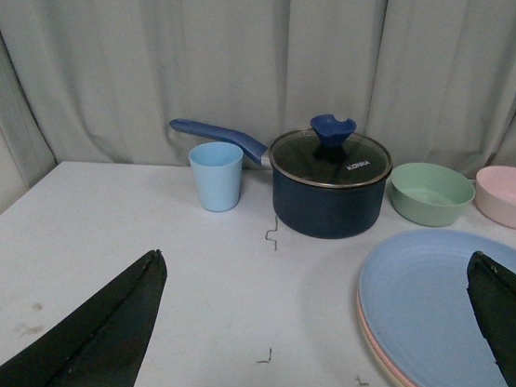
Question: Do you know how wide the blue cup is (centimetres)? Tell me briefly.
Answer: The blue cup is approximately 6.4 cm in width.

Question: How far back from the lens is the green bowl (centimetres)? Use a full sentence.
Answer: The distance from the camera to the green bowl is 59.3 cm.

Question: Sanity check: how long is the blue cup really (centimetres)? Use a full sentence.
Answer: At full length, the blue cup measures close to 10.2 cm.

Question: what depth is the blue cup at
(Unit: centimetres) Use a full sentence.
Answer: The estimated depth of the blue cup from the camera is 53.2 cm.

Question: how far apart the green bowl at (x=430, y=193) and the blue cup at (x=220, y=195)
(Unit: centimetres) Use a full sentence.
Answer: In the real scene, the green bowl at (x=430, y=193) and the blue cup at (x=220, y=195) are separated by 33.3 cm, point to point.

